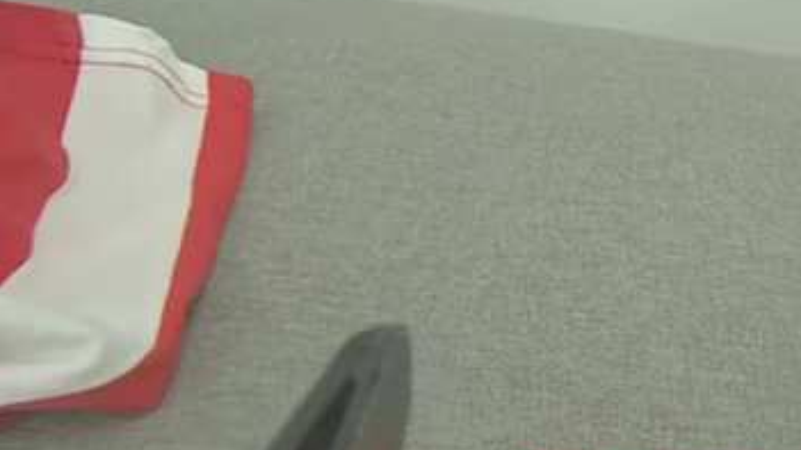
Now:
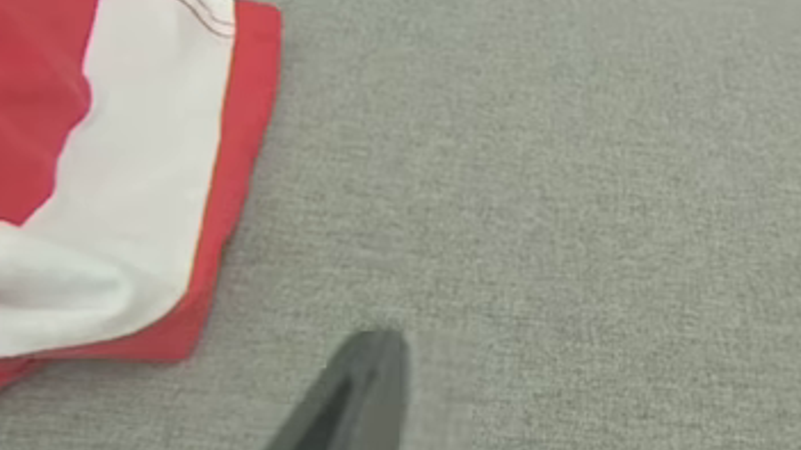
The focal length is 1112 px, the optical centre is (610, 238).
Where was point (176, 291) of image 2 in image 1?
[145, 346]
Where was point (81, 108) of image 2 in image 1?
[58, 176]
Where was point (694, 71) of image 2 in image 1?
[648, 135]
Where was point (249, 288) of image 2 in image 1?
[216, 344]
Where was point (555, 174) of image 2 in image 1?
[511, 233]
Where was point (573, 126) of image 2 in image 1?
[530, 188]
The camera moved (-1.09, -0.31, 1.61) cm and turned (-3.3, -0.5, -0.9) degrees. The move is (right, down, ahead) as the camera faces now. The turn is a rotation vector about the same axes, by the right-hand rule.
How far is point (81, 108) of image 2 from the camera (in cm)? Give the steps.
Match in image 1: (58, 176)
Lens distortion: small
Corrected for the turn = (58, 176) rotated by (3.3, 0.5, 0.9) degrees = (69, 103)
Disparity in x = 69 − 81 = -12 px
Pixels from centre = 69 − 610 = -541 px
Depth = (focal length × move right − pixels from centre × move ahead) ÷ disparity = (1112 × (-1.09) − (-541) × 1.61) ÷ (-12) = (-1212.08 − (-871.01)) ÷ (-12) = -341.07 ÷ (-12) = 28.4 cm
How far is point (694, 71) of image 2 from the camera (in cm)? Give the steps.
Match in image 1: (648, 135)
Lens distortion: small
Corrected for the turn = (648, 135) rotated by (3.3, 0.5, 0.9) degrees = (660, 71)
Disparity in x = 660 − 694 = -34 px
Pixels from centre = 660 − 610 = 50 px
Depth = (focal length × move right − pixels from centre × move ahead) ÷ disparity = (1112 × (-1.09) − 50 × 1.61) ÷ (-34) = (-1212.08 − 80.5) ÷ (-34) = -1292.58 ÷ (-34) = 38.0 cm
